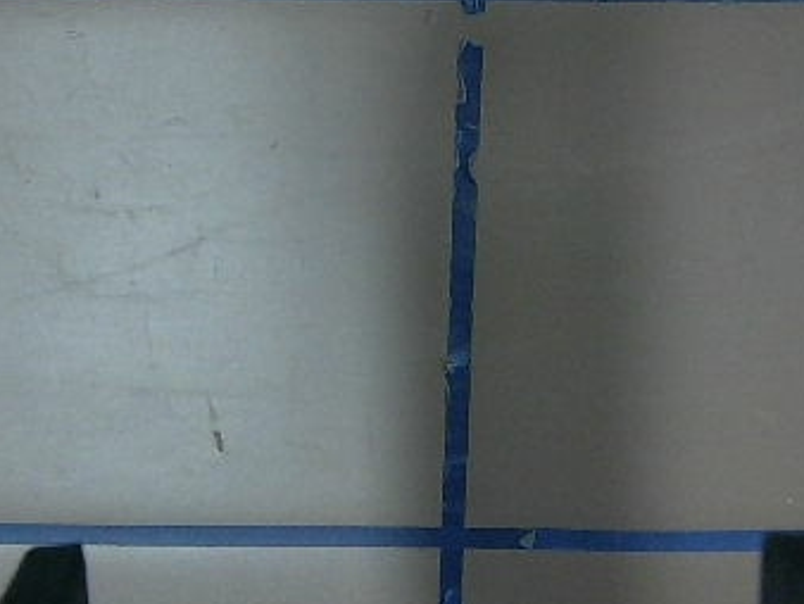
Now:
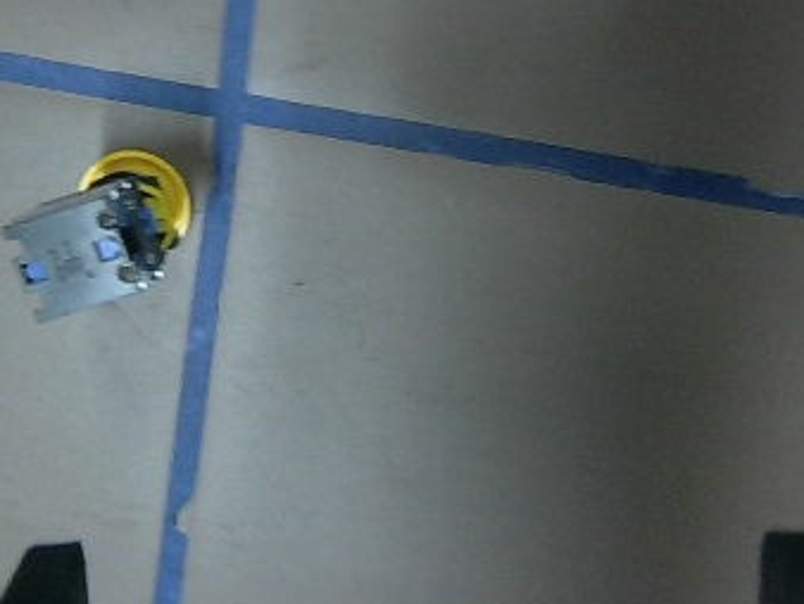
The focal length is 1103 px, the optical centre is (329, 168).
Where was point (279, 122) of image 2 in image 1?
out of view
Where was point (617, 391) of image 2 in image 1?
[241, 175]
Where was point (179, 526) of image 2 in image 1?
out of view
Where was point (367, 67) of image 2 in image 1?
out of view
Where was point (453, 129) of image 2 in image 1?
out of view
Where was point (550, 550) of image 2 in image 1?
[215, 325]
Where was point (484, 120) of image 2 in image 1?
out of view
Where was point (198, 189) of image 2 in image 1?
out of view
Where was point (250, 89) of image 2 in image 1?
out of view
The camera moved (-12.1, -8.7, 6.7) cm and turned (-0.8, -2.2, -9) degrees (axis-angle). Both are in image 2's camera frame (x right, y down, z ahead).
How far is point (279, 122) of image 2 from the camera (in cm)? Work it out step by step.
Match in image 1: out of view, so can't triangulate
Estimated depth ≈ 38.2 cm
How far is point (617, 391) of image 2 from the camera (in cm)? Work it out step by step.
Match in image 1: (241, 175)
Lens distortion: small
With the camera's turn undone = (241, 175) rotated by (0.8, 2.2, 9) degrees = (285, 149)
Disparity in x = 285 - 617 = -332 px
Pixels from centre = 285 - 329 = -44 px
Depth = (focal length * move right - pixels from centre * move ahead) / disparity = (1103 * (-12.1) - (-44) * 6.7) / (-332) = (-13346.3 - (-294.8)) / (-332) = -13051.5 / (-332) = 39.3 cm
